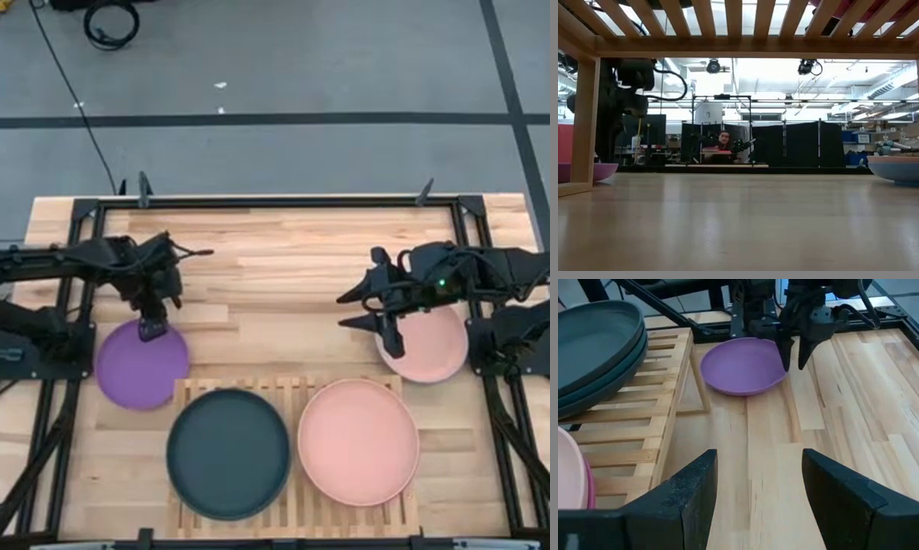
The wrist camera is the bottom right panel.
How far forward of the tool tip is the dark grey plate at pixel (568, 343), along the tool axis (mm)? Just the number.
217
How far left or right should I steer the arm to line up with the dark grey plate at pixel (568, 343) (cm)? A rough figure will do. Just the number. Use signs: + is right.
-23
